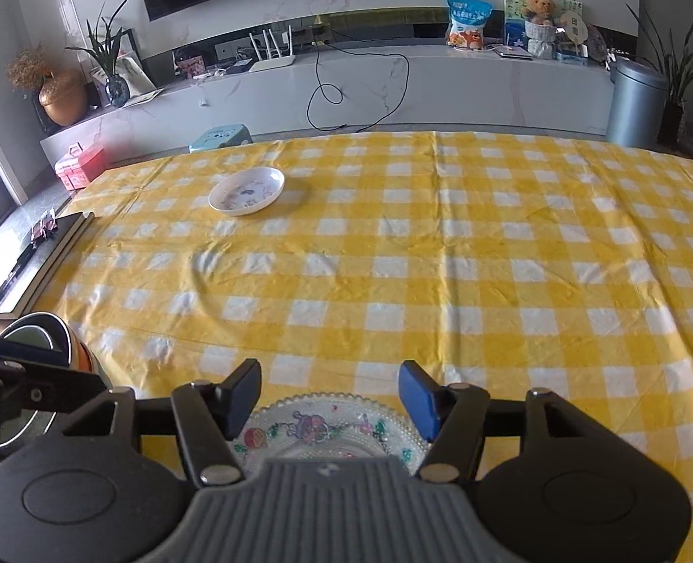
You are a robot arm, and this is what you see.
Estimate how far from the lens the spot at (616,90) is. -> About 42.0 inches
Estimate how far from the lens the spot at (599,93) is. -> About 46.1 inches
Estimate how far from the lens the spot at (412,240) is. -> About 13.7 inches
Estimate how far from the lens the spot at (156,276) is. -> About 14.2 inches
Estimate how far from the lens the spot at (640,292) is. -> About 10.4 inches
Estimate how far from the lens the spot at (252,75) is. -> About 53.8 inches
